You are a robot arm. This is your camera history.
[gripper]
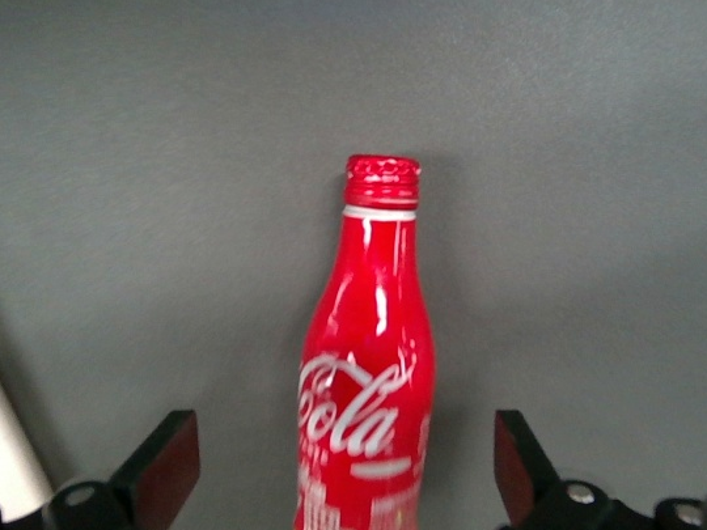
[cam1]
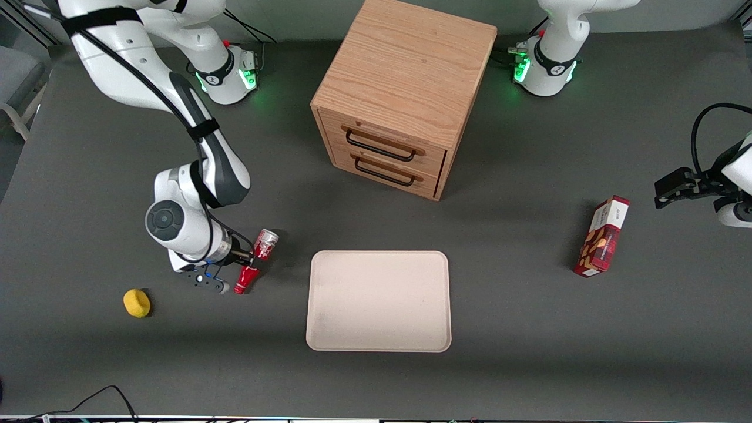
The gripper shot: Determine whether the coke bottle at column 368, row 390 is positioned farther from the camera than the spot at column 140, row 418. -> No.
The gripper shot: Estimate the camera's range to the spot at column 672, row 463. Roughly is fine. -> 22 centimeters.
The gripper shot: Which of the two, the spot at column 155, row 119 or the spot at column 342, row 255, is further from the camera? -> The spot at column 155, row 119.
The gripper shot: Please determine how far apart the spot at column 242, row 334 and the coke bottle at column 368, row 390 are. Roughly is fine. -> 8 centimeters.
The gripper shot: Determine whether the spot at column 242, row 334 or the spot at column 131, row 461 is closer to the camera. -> The spot at column 131, row 461.
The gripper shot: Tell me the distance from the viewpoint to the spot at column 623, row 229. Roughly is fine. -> 20 centimeters.
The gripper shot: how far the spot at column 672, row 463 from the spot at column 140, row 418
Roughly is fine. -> 23 centimeters.
